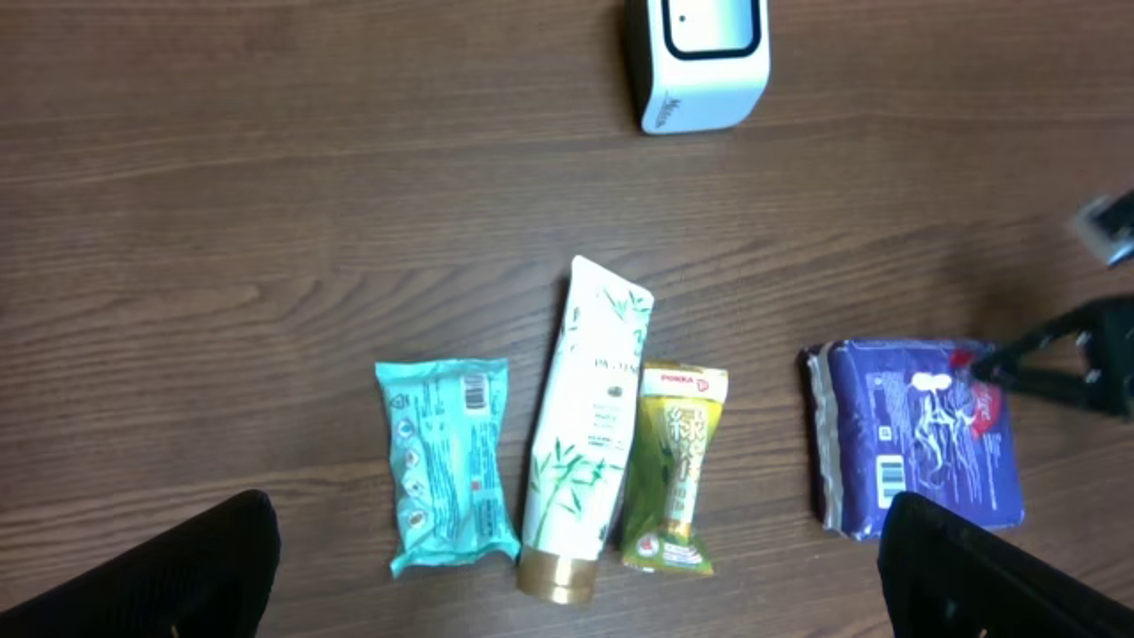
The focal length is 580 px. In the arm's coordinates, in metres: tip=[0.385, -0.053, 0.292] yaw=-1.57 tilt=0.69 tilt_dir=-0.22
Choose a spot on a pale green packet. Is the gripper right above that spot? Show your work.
Pale green packet: pixel (447, 396)
Spot straight below the gripper: (489, 464)
Gap right in the image: about -0.028 m
Gap up in the image: about 0.042 m
Image right, in the arm's axes = (cos(yaw), sin(yaw)) = (cos(-1.57), sin(-1.57)) = (0.001, -1.000)
Image up, in the arm's axes = (-sin(yaw), cos(yaw)) = (1.000, 0.001)
Move = gap right * image right + gap up * image up = -0.028 * (0.001, -1.000) + 0.042 * (1.000, 0.001) = (0.042, 0.028) m
Goal = tip + move = (0.385, -0.053) + (0.042, 0.028) = (0.427, -0.025) m
Length of the move = sqrt(0.042^2 + 0.028^2) = 0.050 m
Lined up (within 0.02 m)? 0.050 >= 0.02, so no
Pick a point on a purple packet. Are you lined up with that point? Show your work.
Purple packet: pixel (911, 419)
Spot straight below the gripper: (489, 464)
Gap right in the image: about 0.266 m
Gap up in the image: about 0.032 m
Image right, in the arm's axes = (cos(yaw), sin(yaw)) = (cos(-1.57), sin(-1.57)) = (0.001, -1.000)
Image up, in the arm's axes = (-sin(yaw), cos(yaw)) = (1.000, 0.001)
Move = gap right * image right + gap up * image up = 0.266 * (0.001, -1.000) + 0.032 * (1.000, 0.001) = (0.032, -0.266) m
Goal = tip + move = (0.385, -0.053) + (0.032, -0.266) = (0.417, -0.319) m
Length of the move = sqrt(0.032^2 + (-0.266)^2) = 0.268 m
Lined up (within 0.02 m)? 0.268 >= 0.02, so no
